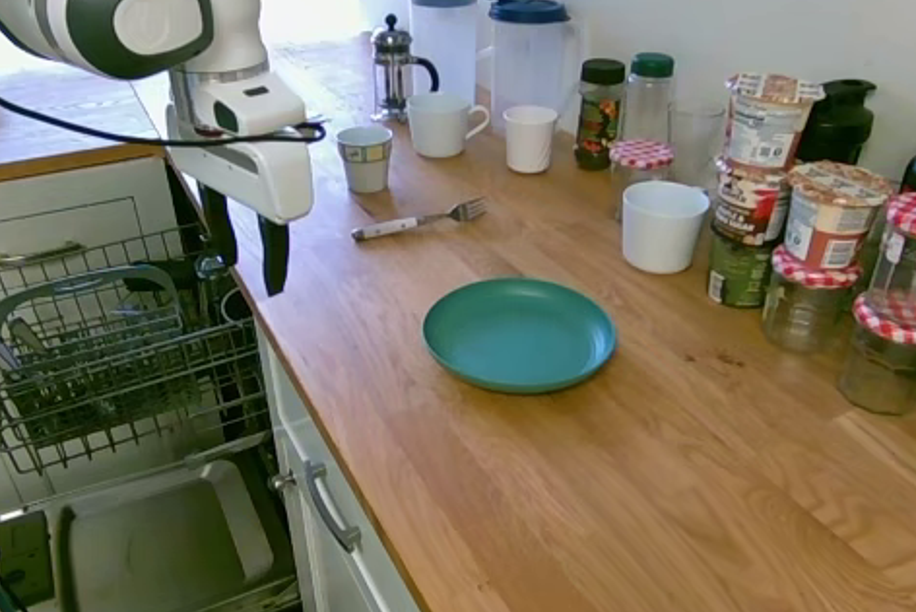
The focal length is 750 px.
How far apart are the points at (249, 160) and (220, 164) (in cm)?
5.3
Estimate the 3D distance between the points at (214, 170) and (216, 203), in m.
0.058
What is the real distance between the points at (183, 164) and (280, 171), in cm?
17.3
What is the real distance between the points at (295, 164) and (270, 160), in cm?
2.4
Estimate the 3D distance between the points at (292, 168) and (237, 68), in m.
0.093
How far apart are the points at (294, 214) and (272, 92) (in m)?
0.106
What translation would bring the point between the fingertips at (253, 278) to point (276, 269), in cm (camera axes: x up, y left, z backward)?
0.7, -3.6, 5.0
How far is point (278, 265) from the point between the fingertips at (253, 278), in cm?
6.5
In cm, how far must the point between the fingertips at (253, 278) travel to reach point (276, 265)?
6.5
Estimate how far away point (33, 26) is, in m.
0.570
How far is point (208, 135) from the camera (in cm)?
67.2
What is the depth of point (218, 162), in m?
0.701
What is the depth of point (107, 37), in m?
0.540
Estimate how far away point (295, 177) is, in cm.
65.3
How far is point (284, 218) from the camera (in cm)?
66.2
